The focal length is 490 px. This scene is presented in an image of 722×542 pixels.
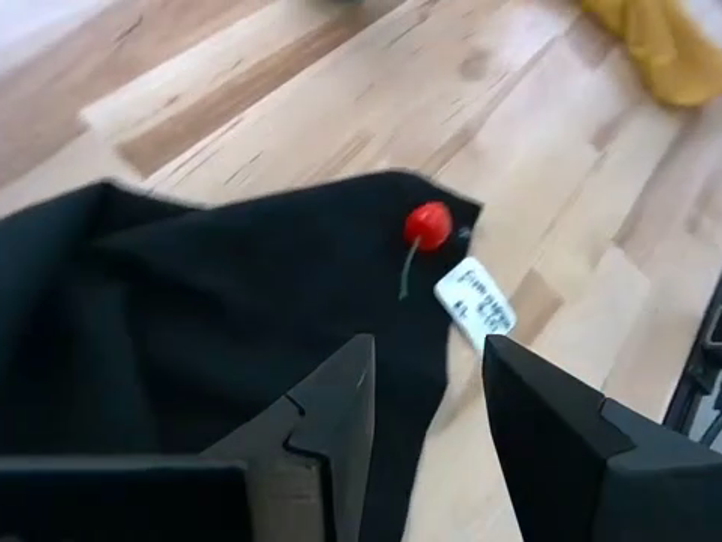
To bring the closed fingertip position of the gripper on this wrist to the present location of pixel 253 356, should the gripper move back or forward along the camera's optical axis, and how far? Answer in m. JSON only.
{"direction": "forward", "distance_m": 0.104}

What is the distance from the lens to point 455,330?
0.27m

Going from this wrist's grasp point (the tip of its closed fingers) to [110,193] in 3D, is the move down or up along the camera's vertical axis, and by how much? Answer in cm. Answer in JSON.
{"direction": "up", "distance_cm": 5.3}

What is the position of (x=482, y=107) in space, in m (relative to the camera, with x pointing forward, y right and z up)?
(0.330, 0.083, 0.112)

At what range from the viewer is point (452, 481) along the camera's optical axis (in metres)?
0.24

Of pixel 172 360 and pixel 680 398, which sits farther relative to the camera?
pixel 680 398

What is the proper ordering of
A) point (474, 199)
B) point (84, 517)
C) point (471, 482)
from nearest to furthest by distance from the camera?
1. point (84, 517)
2. point (471, 482)
3. point (474, 199)

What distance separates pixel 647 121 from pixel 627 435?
41.3 cm

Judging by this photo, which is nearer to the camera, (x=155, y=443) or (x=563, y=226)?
(x=155, y=443)

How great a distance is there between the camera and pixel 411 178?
28.2 centimetres

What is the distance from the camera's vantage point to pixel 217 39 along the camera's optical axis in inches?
10.86

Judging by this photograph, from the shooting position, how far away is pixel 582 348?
0.969 ft

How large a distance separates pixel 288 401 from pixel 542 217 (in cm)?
28.3

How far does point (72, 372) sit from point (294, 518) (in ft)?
0.55

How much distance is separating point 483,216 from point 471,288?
0.05 metres

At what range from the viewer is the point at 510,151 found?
1.071 ft

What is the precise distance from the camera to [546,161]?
0.34m

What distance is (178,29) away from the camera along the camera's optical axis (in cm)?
26.9

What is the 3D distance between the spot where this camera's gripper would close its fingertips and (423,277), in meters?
0.16

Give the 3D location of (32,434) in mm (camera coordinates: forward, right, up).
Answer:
(173, -113, -56)

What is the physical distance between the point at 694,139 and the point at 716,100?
73 mm

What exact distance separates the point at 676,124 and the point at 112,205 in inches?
17.06

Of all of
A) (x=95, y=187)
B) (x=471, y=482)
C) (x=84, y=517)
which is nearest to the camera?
(x=84, y=517)

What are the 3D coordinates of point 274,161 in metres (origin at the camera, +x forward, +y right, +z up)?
(0.265, -0.046, 0.058)

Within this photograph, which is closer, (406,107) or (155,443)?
(155,443)

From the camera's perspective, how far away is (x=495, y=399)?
94 mm

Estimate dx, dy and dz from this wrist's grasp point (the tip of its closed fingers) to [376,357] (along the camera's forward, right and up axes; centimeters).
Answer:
(12.5, -0.9, -2.1)
